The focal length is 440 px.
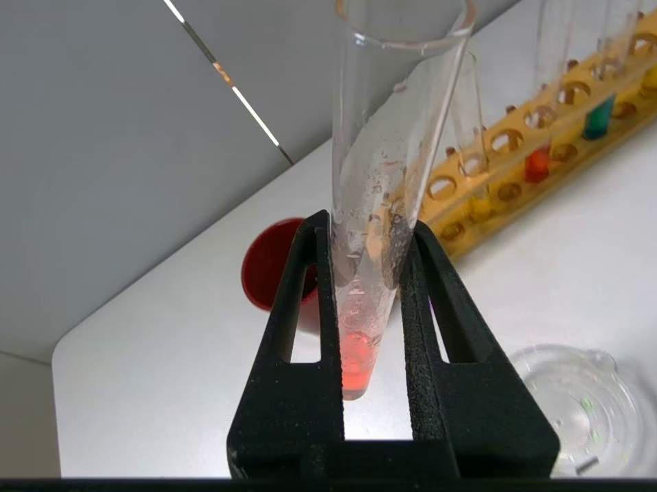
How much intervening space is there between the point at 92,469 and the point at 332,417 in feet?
1.610

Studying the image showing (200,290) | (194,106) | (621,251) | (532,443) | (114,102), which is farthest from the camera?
(200,290)

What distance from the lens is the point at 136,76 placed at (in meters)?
0.381

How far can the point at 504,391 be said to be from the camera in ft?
0.247

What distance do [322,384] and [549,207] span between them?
14.34 inches

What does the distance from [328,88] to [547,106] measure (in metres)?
0.233

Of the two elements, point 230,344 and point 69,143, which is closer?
point 69,143

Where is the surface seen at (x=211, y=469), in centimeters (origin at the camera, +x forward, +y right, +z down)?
(39.8, -10.6, 20.2)

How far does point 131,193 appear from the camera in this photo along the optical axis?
1.505 ft

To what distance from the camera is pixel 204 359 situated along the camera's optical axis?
17.84 inches

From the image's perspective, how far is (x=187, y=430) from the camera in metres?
0.425

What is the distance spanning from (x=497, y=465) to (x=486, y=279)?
1.074 ft

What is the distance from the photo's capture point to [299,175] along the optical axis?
1.673 feet

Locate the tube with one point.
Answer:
(370,259)

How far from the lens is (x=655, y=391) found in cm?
29.7

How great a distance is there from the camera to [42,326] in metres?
0.533

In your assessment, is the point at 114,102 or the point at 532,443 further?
the point at 114,102

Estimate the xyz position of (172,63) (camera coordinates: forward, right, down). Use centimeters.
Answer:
(38.7, -13.8, -16.2)
